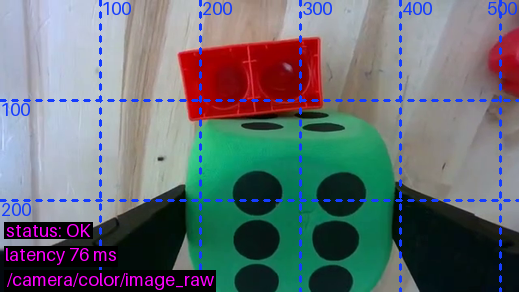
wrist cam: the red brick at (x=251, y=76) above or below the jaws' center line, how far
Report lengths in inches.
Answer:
1.8 in up
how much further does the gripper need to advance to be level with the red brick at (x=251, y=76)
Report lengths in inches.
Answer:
0.9 in
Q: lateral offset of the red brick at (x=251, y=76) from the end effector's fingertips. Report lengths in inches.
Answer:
0.6 in left
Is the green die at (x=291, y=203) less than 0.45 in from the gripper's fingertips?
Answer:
no
